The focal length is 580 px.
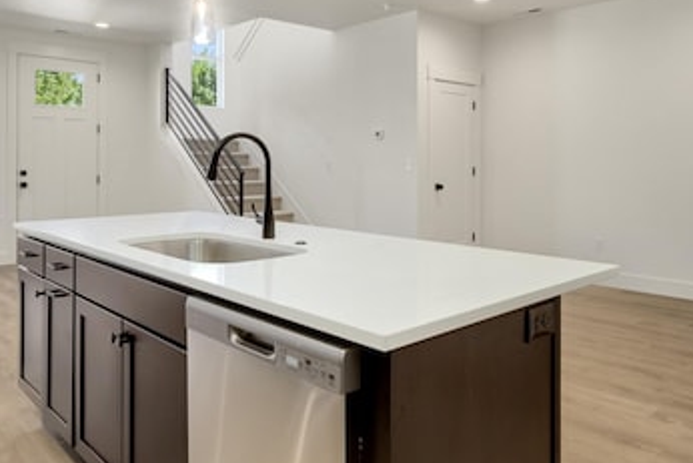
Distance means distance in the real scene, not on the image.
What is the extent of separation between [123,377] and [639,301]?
4.37 meters

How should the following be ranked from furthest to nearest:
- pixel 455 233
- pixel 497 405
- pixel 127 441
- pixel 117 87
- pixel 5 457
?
pixel 117 87 → pixel 455 233 → pixel 5 457 → pixel 127 441 → pixel 497 405

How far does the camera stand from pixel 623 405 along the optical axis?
9.55ft

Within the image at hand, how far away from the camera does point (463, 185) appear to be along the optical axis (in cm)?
611

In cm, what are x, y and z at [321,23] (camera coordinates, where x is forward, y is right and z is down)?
(609, -27, -228)

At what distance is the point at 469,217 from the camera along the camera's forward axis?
6.22m

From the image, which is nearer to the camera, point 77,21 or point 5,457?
point 5,457

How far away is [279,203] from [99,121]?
8.40ft

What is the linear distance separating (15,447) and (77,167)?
526cm

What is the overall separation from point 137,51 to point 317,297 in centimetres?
722

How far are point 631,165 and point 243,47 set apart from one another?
16.8 feet

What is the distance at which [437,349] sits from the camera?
1.20m

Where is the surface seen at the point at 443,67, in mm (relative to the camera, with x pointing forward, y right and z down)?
(5771, 997, -1694)

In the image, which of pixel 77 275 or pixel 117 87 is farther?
pixel 117 87

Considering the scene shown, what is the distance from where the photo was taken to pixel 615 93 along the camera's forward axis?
17.1 feet

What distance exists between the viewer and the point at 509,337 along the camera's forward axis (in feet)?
4.52

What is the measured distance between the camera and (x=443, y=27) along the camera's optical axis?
226 inches

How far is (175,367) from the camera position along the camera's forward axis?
1.67m

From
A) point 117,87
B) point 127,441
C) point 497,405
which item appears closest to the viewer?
point 497,405

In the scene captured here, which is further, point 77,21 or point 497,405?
point 77,21

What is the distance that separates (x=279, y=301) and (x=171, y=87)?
7.06m

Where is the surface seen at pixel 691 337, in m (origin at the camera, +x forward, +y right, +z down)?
(3.93, 2.31, 0.69)

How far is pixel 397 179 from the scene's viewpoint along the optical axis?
5825 millimetres
